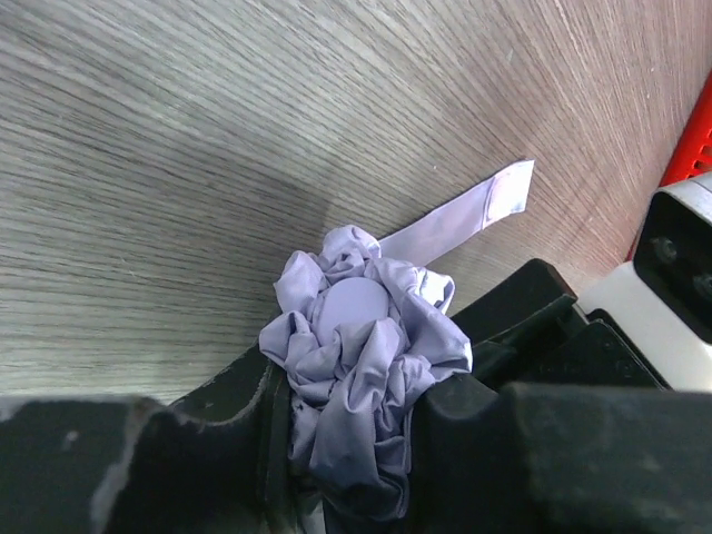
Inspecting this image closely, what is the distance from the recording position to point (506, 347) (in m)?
0.166

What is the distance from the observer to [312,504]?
0.325 ft

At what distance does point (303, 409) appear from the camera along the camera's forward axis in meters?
0.094

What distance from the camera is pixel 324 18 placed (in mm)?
113

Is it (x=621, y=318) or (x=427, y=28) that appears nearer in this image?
(x=427, y=28)

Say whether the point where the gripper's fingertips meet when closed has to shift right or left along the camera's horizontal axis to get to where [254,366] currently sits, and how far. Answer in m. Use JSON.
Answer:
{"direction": "left", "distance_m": 0.019}

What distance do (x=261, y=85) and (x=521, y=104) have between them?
0.424ft

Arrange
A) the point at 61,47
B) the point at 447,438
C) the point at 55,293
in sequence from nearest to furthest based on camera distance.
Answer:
the point at 447,438
the point at 61,47
the point at 55,293

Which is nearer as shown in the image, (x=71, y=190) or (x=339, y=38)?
(x=71, y=190)

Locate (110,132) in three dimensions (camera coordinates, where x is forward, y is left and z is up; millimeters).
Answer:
(94, 53, 30)

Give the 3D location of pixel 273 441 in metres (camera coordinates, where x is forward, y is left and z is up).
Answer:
(0.081, 0.016, -0.032)

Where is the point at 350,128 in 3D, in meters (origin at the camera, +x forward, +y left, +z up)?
(0.136, 0.002, 0.044)

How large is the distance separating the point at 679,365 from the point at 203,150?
0.160 meters

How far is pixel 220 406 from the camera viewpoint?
72 millimetres

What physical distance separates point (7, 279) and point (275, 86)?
77 millimetres

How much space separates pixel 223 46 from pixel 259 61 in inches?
0.39

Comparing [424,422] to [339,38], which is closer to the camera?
[424,422]

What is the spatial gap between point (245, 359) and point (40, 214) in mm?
54

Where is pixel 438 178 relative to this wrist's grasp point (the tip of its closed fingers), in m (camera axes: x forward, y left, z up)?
(0.030, -0.037, 0.055)

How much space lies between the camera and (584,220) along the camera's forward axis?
1.066 feet

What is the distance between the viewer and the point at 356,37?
0.399ft

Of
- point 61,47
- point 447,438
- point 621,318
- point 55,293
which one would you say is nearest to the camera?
point 447,438

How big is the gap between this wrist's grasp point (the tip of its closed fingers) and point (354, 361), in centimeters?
5.6

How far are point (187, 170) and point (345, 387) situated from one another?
0.066 meters

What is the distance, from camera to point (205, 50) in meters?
0.098

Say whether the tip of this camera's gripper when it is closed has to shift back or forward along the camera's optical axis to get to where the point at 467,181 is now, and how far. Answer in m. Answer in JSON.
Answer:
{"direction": "forward", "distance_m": 0.045}

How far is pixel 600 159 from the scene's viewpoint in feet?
0.939
